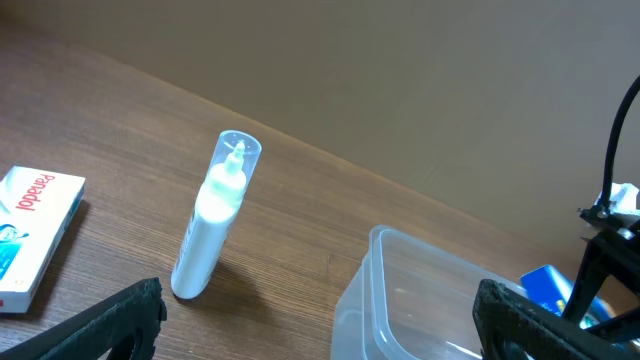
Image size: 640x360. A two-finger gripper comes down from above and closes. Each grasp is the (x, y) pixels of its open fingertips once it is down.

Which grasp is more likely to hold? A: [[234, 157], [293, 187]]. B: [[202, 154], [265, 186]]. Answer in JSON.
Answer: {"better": "B", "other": "slips"}

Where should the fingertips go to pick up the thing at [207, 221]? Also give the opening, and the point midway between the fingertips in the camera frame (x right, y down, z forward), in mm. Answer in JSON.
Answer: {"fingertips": [[182, 162], [269, 196]], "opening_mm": 65, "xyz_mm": [-67, -1, 232]}

